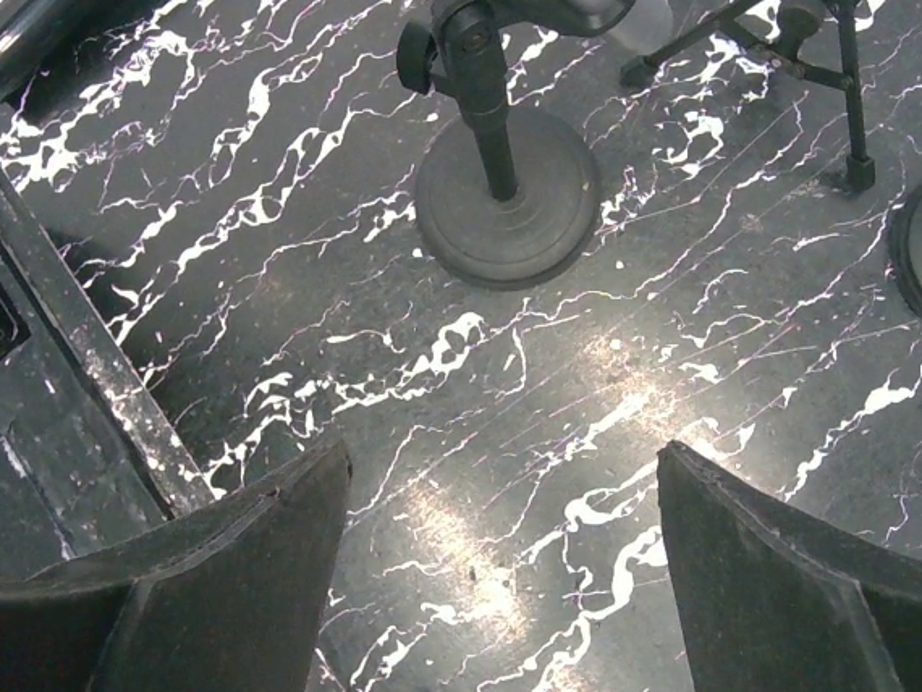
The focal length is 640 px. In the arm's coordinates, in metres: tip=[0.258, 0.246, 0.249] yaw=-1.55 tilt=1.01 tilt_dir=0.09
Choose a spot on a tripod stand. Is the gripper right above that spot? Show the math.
Tripod stand: pixel (832, 0)
Where the gripper would land: (550, 462)
Offset right in the picture ~ 0.143 m
Offset up in the picture ~ 0.218 m
Picture right, in the arm's axes = (cos(yaw), sin(yaw)) = (cos(-1.55), sin(-1.55)) = (0.021, -1.000)
Picture up, in the arm's axes = (-sin(yaw), cos(yaw)) = (1.000, 0.021)
Move = offset right * picture right + offset up * picture up = 0.143 * (0.021, -1.000) + 0.218 * (1.000, 0.021) = (0.221, -0.138) m
New position = tip + move = (0.258, 0.246) + (0.221, -0.138) = (0.479, 0.108) m
Distance to move = sqrt(0.221**2 + (-0.138)**2) = 0.261 m
Lined up (within 0.02 m)? 0.261 >= 0.02, so no
